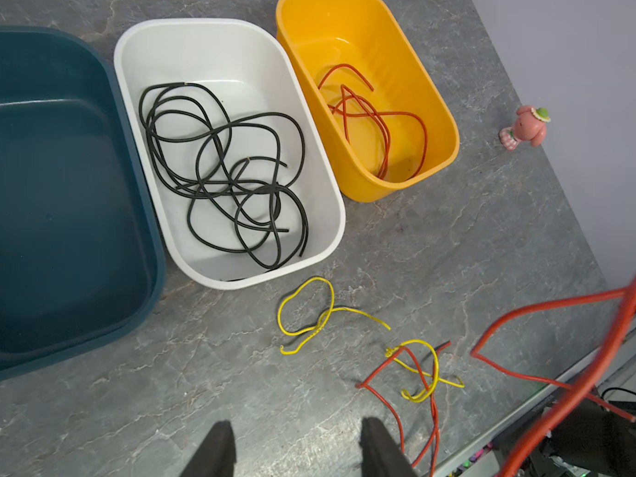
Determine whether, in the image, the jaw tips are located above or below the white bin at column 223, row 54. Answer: below
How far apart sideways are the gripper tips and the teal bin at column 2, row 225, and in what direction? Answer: left 24.2cm
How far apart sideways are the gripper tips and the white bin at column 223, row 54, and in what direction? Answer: left 6.9cm
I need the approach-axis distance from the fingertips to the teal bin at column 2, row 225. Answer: 18.9cm
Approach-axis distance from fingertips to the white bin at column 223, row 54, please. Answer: 33.2cm
